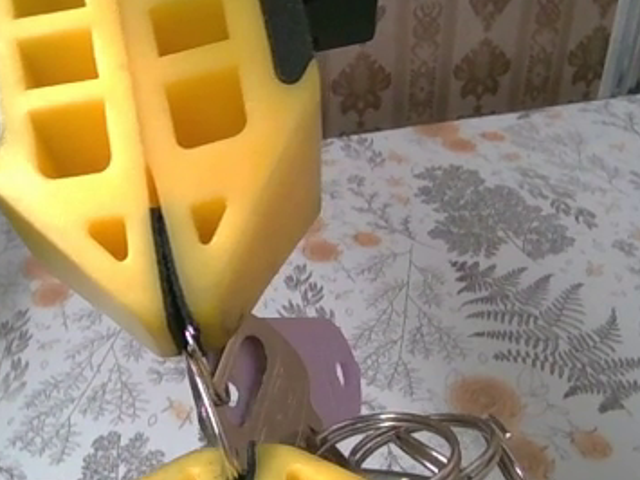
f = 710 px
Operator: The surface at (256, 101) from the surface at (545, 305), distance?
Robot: 43 centimeters.
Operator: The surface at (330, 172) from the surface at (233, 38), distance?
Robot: 55 centimeters.
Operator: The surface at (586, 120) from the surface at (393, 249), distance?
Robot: 31 centimeters.
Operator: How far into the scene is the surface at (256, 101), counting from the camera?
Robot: 9 centimeters.
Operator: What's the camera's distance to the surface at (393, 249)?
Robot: 54 centimeters.
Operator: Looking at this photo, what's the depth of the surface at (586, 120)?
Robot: 73 centimeters.
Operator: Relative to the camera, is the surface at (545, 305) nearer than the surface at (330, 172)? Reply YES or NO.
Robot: YES.
